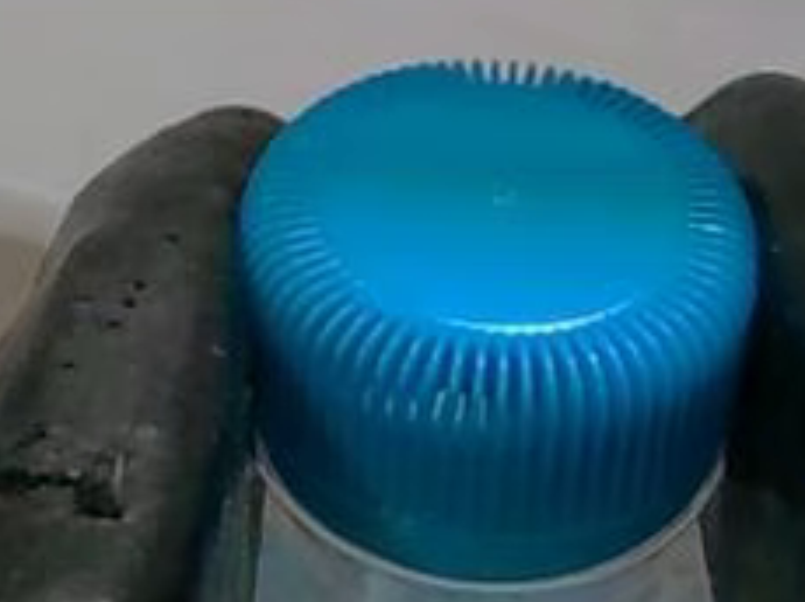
Query: Width across the blue cap near (x=495, y=253), please. Answer in cm. Tell me briefly.
Result: Maybe 2.6 centimeters.
